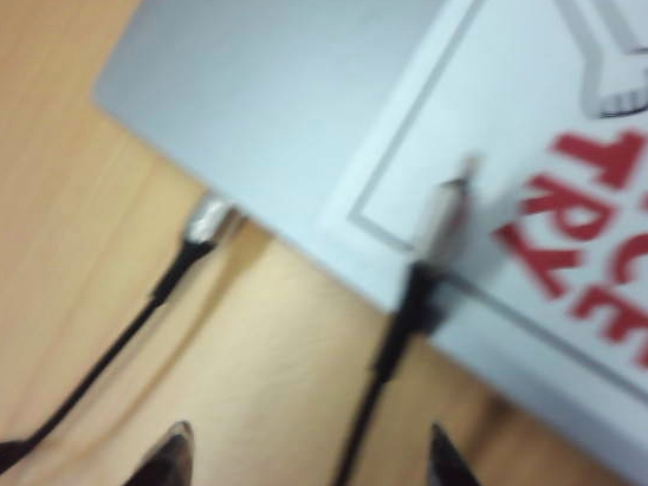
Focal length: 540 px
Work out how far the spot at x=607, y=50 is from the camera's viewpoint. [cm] About 10.5 cm.
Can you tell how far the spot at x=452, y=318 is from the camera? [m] Roughly 0.108 m from the viewpoint.
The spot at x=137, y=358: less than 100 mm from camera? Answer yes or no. No
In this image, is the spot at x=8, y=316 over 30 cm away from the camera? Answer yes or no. No
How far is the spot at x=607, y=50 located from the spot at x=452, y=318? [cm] I get 6.3 cm.
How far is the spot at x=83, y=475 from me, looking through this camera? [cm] Around 19.1 cm.
